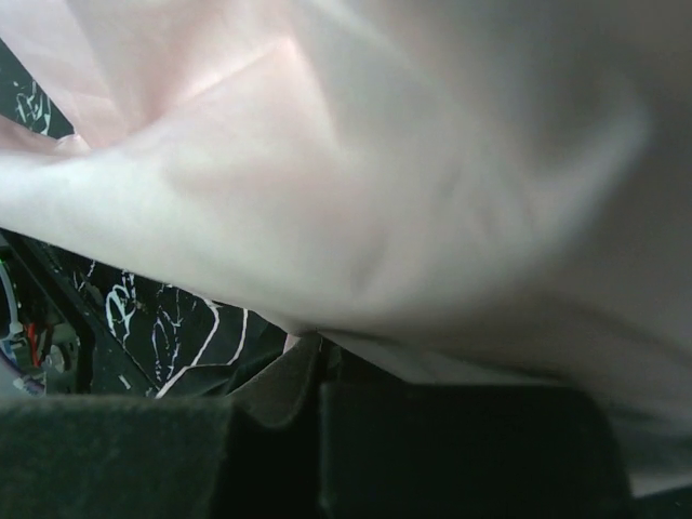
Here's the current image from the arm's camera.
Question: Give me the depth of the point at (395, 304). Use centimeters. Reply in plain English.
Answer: Along the camera's viewing axis, the point at (395, 304) is 12.8 centimeters out.

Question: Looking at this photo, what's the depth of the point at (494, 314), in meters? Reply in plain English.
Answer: The camera is separated from the point at (494, 314) by 0.116 meters.

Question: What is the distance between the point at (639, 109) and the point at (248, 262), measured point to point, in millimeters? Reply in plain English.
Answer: Measured point to point, the point at (639, 109) and the point at (248, 262) are 106 millimeters apart.

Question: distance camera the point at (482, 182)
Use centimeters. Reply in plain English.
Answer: The distance between the lens and the point at (482, 182) is 11.3 centimeters.

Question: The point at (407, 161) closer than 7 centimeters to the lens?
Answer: nope

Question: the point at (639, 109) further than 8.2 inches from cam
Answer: nope

